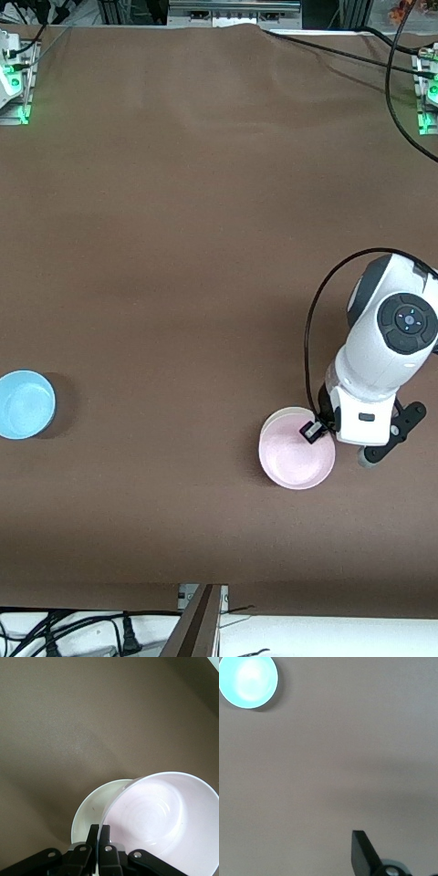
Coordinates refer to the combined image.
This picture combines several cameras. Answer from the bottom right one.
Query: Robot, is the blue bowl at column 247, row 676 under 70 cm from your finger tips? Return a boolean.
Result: True
